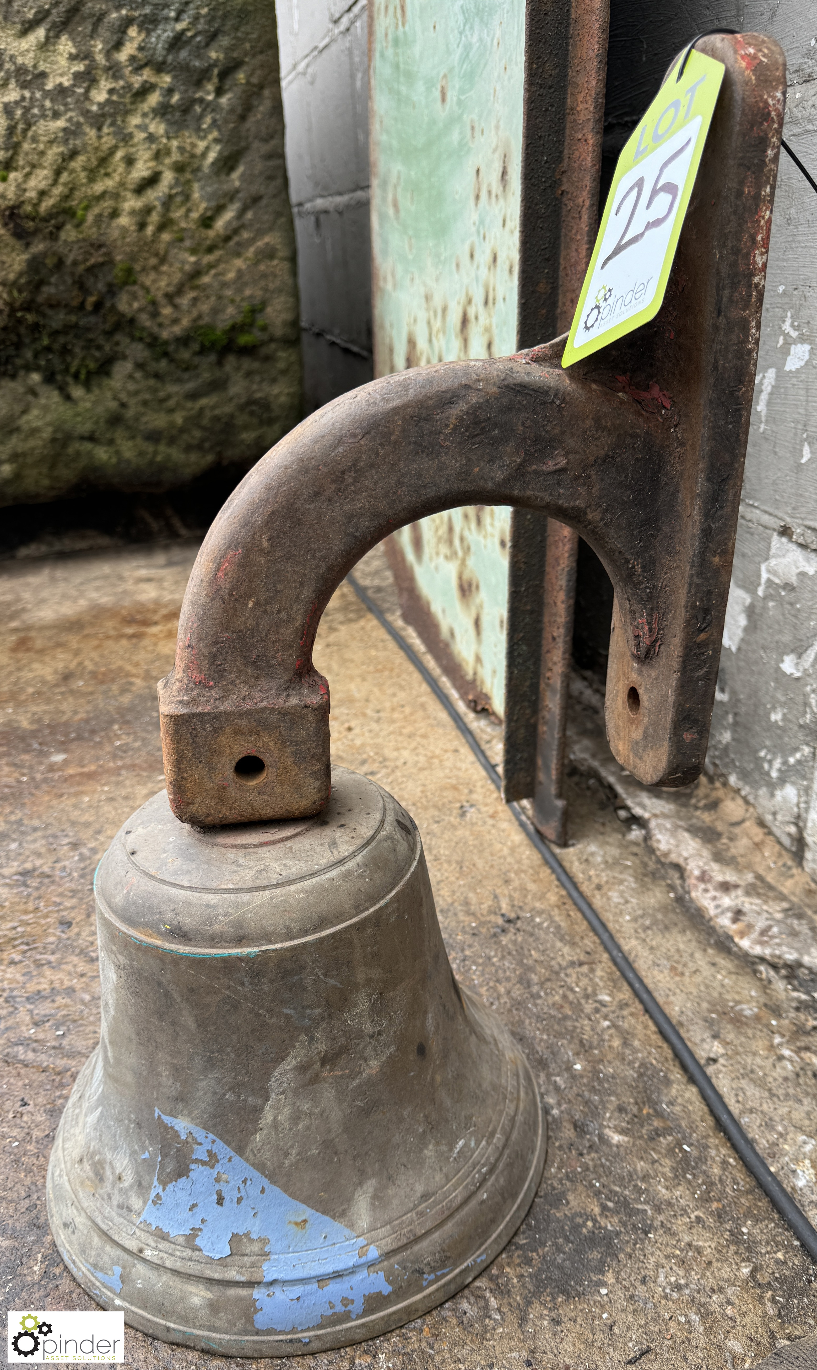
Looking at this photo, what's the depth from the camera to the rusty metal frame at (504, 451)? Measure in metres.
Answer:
Close to 0.544 metres.
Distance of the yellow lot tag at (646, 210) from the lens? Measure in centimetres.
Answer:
49.6 centimetres, roughly.
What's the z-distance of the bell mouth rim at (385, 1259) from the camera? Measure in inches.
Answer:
Approximately 24.2 inches.
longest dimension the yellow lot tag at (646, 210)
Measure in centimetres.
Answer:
I'd put the yellow lot tag at (646, 210) at 13.2 centimetres.
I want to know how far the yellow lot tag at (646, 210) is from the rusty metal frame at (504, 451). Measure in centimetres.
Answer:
Around 11.5 centimetres, point to point.
